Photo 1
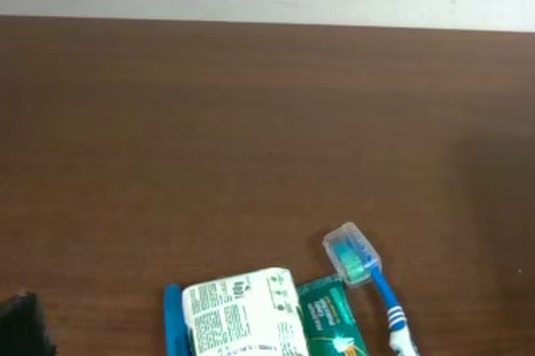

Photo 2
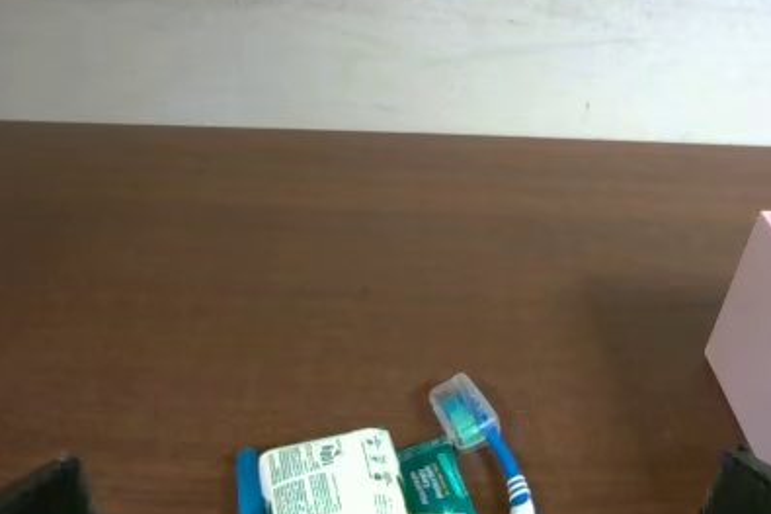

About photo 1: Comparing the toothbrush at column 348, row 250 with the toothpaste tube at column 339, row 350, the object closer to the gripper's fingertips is the toothpaste tube.
